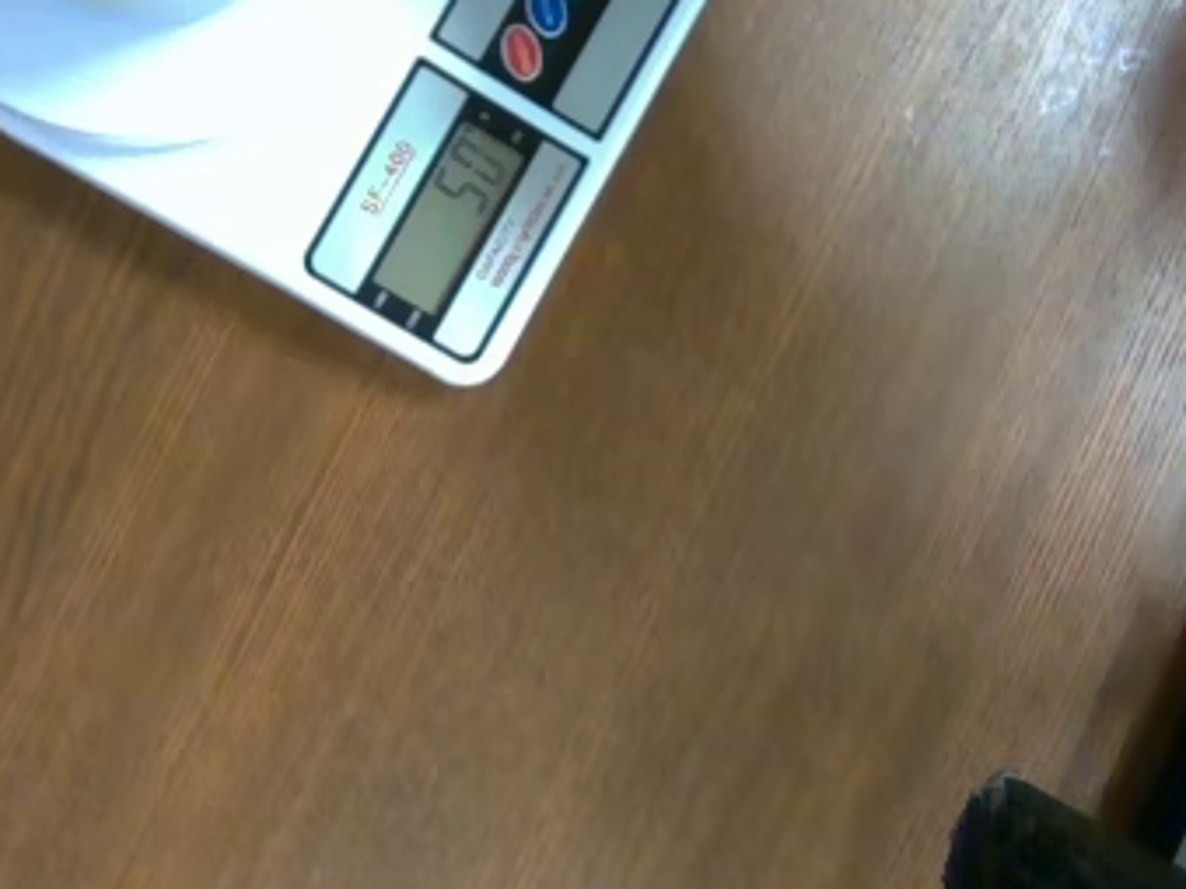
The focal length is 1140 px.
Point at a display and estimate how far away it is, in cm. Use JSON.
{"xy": [456, 204], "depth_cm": 31.7}
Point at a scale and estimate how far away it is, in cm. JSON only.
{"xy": [372, 127], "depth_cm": 31.4}
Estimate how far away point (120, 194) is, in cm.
30.9
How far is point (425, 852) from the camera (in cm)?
32.5
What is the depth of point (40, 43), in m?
0.290
